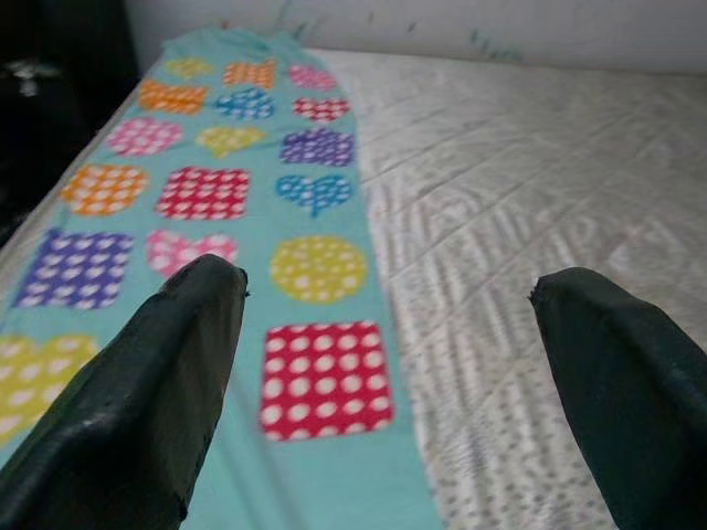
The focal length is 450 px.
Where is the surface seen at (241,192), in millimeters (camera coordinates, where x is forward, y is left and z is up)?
(713, 177, 110)

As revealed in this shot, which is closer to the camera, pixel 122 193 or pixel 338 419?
pixel 338 419

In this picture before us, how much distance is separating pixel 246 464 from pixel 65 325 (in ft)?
0.892

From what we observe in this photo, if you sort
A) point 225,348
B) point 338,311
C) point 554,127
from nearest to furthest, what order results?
point 225,348 → point 338,311 → point 554,127

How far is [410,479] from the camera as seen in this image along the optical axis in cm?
40.8

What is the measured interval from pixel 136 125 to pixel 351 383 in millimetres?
663

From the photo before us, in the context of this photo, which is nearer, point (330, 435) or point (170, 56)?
point (330, 435)

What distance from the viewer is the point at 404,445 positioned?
0.431m

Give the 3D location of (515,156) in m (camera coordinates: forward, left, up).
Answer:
(0.873, -0.316, 0.206)

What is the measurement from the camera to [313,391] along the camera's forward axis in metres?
0.465

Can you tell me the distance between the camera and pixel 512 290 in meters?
0.597

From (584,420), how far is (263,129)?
0.864m

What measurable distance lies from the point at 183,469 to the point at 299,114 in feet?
3.044

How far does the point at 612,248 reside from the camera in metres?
0.680

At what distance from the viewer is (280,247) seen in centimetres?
62.5

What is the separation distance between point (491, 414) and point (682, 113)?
1063 millimetres

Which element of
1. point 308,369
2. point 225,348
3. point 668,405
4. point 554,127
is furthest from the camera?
point 554,127

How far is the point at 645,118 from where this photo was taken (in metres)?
1.062

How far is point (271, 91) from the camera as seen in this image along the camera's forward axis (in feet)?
3.235

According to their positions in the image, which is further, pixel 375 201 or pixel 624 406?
pixel 375 201

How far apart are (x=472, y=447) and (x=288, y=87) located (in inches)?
33.49

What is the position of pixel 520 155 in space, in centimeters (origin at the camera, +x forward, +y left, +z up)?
(87.9, -32.9, 21.0)

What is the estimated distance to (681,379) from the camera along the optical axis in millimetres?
61
